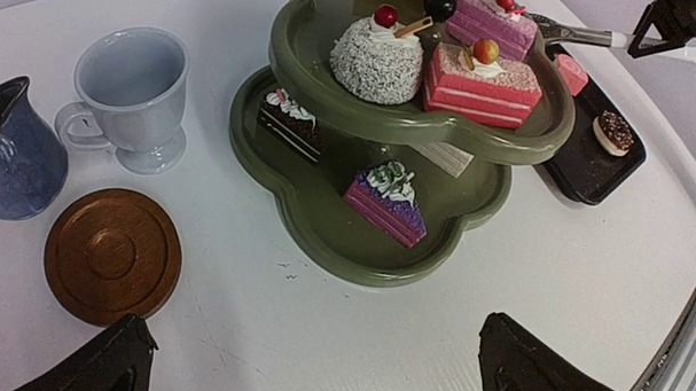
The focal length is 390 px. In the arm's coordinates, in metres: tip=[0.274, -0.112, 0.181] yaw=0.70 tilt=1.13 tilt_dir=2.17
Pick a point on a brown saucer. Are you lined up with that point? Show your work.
Brown saucer: at (114, 249)
Where the gripper would land, going straight down: (265, 379)
Error right in the image ~ -0.121 m
Error up in the image ~ 0.080 m
Image right, in the arm's axes = (cos(yaw), sin(yaw)) = (cos(0.70), sin(0.70)) = (0.765, 0.644)
Image up, in the arm's axes = (-sin(yaw), cos(yaw)) = (-0.644, 0.765)
Move = error right * image right + error up * image up = -0.121 * (0.765, 0.644) + 0.080 * (-0.644, 0.765) = (-0.144, -0.017) m
Target = tip + move = (0.274, -0.112) + (-0.144, -0.017) = (0.130, -0.129) m
Distance to move = sqrt((-0.144)**2 + (-0.017)**2) = 0.145 m
Lined up (within 0.02 m)? 0.145 >= 0.02, so no
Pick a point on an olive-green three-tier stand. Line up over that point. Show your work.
Olive-green three-tier stand: at (364, 132)
Where the gripper would land, going straight down: (265, 379)
Error right in the image ~ 0.034 m
Error up in the image ~ 0.113 m
Image right, in the arm's axes = (cos(yaw), sin(yaw)) = (cos(0.70), sin(0.70)) = (0.765, 0.644)
Image up, in the arm's axes = (-sin(yaw), cos(yaw)) = (-0.644, 0.765)
Move = error right * image right + error up * image up = 0.034 * (0.765, 0.644) + 0.113 * (-0.644, 0.765) = (-0.047, 0.108) m
Target = tip + move = (0.274, -0.112) + (-0.047, 0.108) = (0.227, -0.004) m
Distance to move = sqrt((-0.047)**2 + 0.108**2) = 0.118 m
Lined up already (within 0.02 m)? 0.118 >= 0.02, so no
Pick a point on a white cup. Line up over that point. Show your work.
White cup: at (131, 72)
Where the gripper would land, going straight down: (265, 379)
Error right in the image ~ -0.133 m
Error up in the image ~ 0.207 m
Image right, in the arm's axes = (cos(yaw), sin(yaw)) = (cos(0.70), sin(0.70)) = (0.765, 0.644)
Image up, in the arm's axes = (-sin(yaw), cos(yaw)) = (-0.644, 0.765)
Move = error right * image right + error up * image up = -0.133 * (0.765, 0.644) + 0.207 * (-0.644, 0.765) = (-0.235, 0.073) m
Target = tip + move = (0.274, -0.112) + (-0.235, 0.073) = (0.039, -0.039) m
Distance to move = sqrt((-0.235)**2 + 0.073**2) = 0.246 m
Lined up already (within 0.02 m)? 0.246 >= 0.02, so no
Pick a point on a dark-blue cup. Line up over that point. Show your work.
Dark-blue cup: at (14, 157)
Where the gripper would land, going straight down: (265, 379)
Error right in the image ~ -0.206 m
Error up in the image ~ 0.115 m
Image right, in the arm's axes = (cos(yaw), sin(yaw)) = (cos(0.70), sin(0.70)) = (0.765, 0.644)
Image up, in the arm's axes = (-sin(yaw), cos(yaw)) = (-0.644, 0.765)
Move = error right * image right + error up * image up = -0.206 * (0.765, 0.644) + 0.115 * (-0.644, 0.765) = (-0.232, -0.045) m
Target = tip + move = (0.274, -0.112) + (-0.232, -0.045) = (0.042, -0.157) m
Distance to move = sqrt((-0.232)**2 + (-0.045)**2) = 0.236 m
Lined up already (within 0.02 m)? 0.236 >= 0.02, so no
